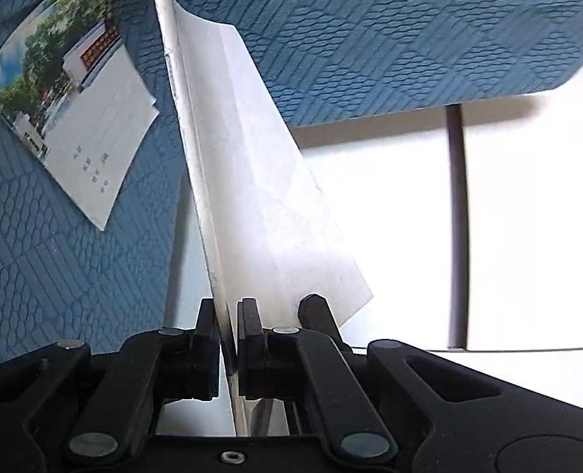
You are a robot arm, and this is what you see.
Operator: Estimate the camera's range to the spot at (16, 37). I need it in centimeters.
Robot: ~29.8 centimeters
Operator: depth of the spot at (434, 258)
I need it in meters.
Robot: ~0.568 meters
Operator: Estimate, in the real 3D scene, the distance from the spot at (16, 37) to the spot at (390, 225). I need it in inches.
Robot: ~18.8 inches
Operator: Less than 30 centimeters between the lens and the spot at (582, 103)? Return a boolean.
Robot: false
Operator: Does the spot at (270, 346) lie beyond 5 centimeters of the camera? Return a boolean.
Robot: true
